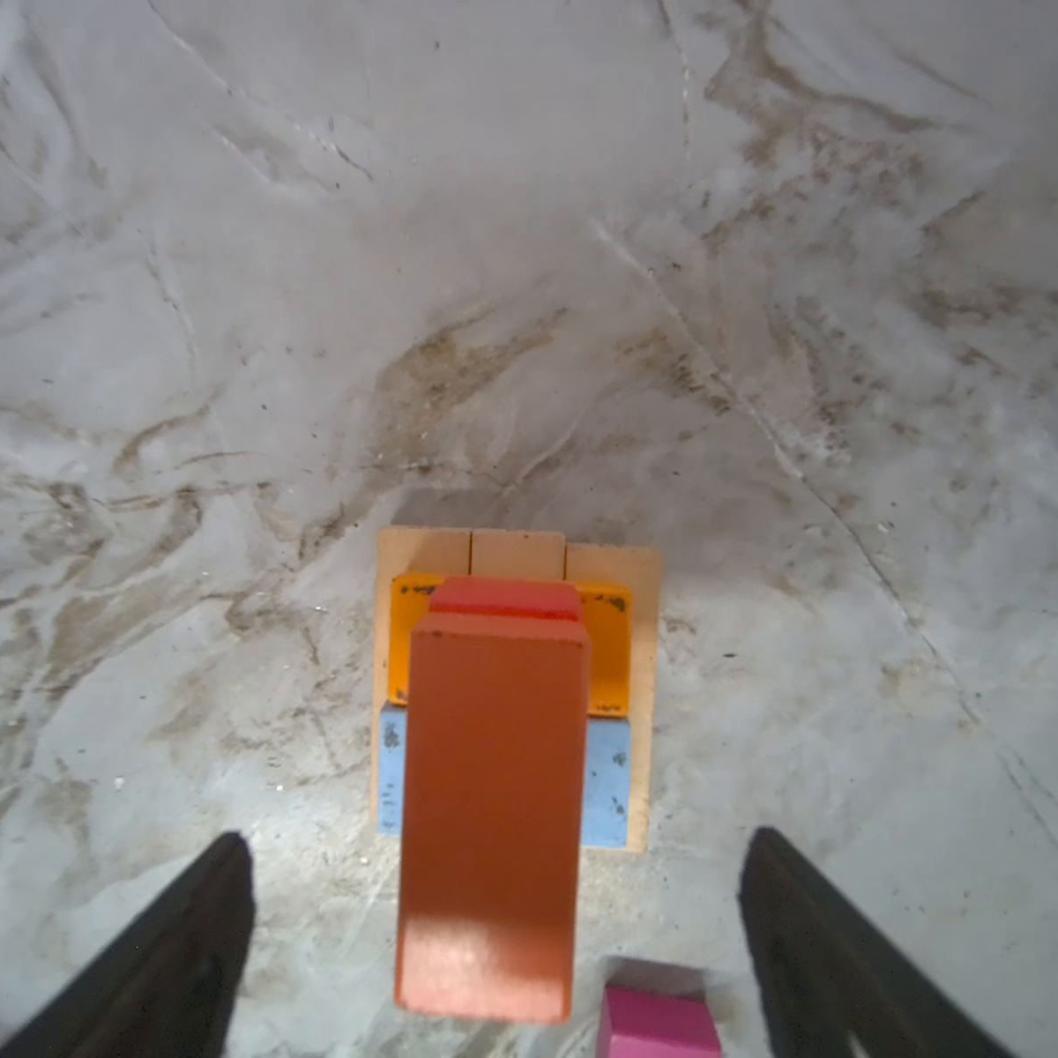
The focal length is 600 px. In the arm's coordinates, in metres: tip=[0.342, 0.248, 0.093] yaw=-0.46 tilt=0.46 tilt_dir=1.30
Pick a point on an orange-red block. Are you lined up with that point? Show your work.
Orange-red block: pixel (491, 806)
Where the gripper would land: (493, 863)
Error right in the image ~ 0.000 m
Error up in the image ~ 0.009 m
Image right, in the arm's axes = (cos(yaw), sin(yaw)) = (cos(-0.46), sin(-0.46)) = (0.896, -0.444)
Image up, in the arm's axes = (-sin(yaw), cos(yaw)) = (0.444, 0.896)
Move = error right * image right + error up * image up = 0.000 * (0.896, -0.444) + 0.009 * (0.444, 0.896) = (0.004, 0.008) m
Goal = tip + move = (0.342, 0.248) + (0.004, 0.008) = (0.346, 0.256) m
Distance to move = sqrt(0.004**2 + 0.008**2) = 0.009 m
Lined up (within 0.02 m)? 0.009 < 0.02, so yes
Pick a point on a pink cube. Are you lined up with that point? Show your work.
Pink cube: pixel (660, 1021)
Where the gripper would land: (493, 863)
Error right in the image ~ 0.040 m
Error up in the image ~ -0.078 m
Image right, in the arm's axes = (cos(yaw), sin(yaw)) = (cos(-0.46), sin(-0.46)) = (0.896, -0.444)
Image up, in the arm's axes = (-sin(yaw), cos(yaw)) = (0.444, 0.896)
Move = error right * image right + error up * image up = 0.040 * (0.896, -0.444) + (-0.078) * (0.444, 0.896) = (0.001, -0.088) m
Goal = tip + move = (0.342, 0.248) + (0.001, -0.088) = (0.343, 0.160) m
Distance to move = sqrt(0.001**2 + (-0.088)**2) = 0.088 m
Lined up (within 0.02 m)? 0.088 >= 0.02, so no
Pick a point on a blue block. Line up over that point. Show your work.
Blue block: pixel (608, 793)
Where the gripper would land: (493, 863)
Error right in the image ~ 0.024 m
Error up in the image ~ -0.009 m (measured in the arm's xy plane; from this camera angle, the point appears above the landing spot)
Image right, in the arm's axes = (cos(yaw), sin(yaw)) = (cos(-0.46), sin(-0.46)) = (0.896, -0.444)
Image up, in the arm's axes = (-sin(yaw), cos(yaw)) = (0.444, 0.896)
Move = error right * image right + error up * image up = 0.024 * (0.896, -0.444) + (-0.009) * (0.444, 0.896) = (0.018, -0.019) m
Goal = tip + move = (0.342, 0.248) + (0.018, -0.019) = (0.360, 0.229) m
Distance to move = sqrt(0.018**2 + (-0.019)**2) = 0.026 m
Lined up to begin with (within 0.02 m)? 0.026 >= 0.02, so no
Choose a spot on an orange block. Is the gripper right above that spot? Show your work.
Orange block: pixel (608, 653)
Where the gripper would land: (493, 863)
Error right in the image ~ 0.023 m
Error up in the image ~ 0.021 m
Image right, in the arm's axes = (cos(yaw), sin(yaw)) = (cos(-0.46), sin(-0.46)) = (0.896, -0.444)
Image up, in the arm's axes = (-sin(yaw), cos(yaw)) = (0.444, 0.896)
Move = error right * image right + error up * image up = 0.023 * (0.896, -0.444) + 0.021 * (0.444, 0.896) = (0.030, 0.009) m
Goal = tip + move = (0.342, 0.248) + (0.030, 0.009) = (0.372, 0.257) m
Distance to move = sqrt(0.030**2 + 0.009**2) = 0.031 m
Lined up (within 0.02 m)? 0.031 >= 0.02, so no
